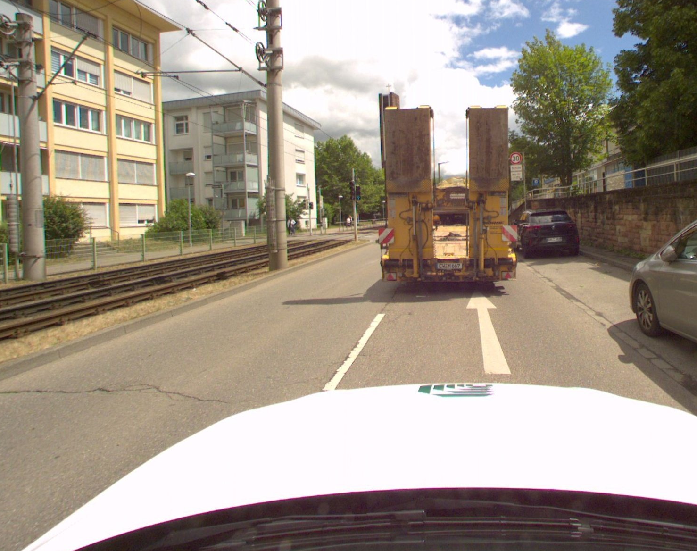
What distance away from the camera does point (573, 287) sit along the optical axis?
8.24 metres

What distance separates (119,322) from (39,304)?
153 inches

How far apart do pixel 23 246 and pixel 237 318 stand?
11.2 metres

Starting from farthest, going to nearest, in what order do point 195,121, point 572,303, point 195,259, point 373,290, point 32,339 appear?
point 195,121 > point 195,259 > point 373,290 > point 32,339 > point 572,303

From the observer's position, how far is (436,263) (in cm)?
861

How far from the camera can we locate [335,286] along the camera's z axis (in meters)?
10.3

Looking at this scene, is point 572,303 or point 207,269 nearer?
point 572,303

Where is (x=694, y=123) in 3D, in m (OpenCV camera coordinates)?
(11.59, -4.92, 12.78)

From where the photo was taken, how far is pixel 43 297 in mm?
12730

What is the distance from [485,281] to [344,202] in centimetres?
6101

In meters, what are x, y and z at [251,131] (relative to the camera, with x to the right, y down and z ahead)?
(-9.03, -13.92, 46.30)

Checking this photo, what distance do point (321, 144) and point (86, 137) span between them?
42474mm

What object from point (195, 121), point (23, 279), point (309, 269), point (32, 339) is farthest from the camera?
point (195, 121)

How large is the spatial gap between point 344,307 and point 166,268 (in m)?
10.9

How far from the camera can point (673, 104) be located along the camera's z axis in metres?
12.6

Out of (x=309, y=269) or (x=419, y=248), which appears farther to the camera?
(x=309, y=269)

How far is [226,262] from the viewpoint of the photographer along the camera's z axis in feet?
64.3

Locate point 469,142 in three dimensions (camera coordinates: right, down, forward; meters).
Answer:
(2.22, -2.38, 7.88)

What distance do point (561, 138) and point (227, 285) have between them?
59.1ft

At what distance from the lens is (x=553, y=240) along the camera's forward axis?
13065 millimetres

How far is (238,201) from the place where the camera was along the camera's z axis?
49.2 metres

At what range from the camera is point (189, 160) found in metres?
55.0

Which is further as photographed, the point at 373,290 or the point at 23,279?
the point at 23,279
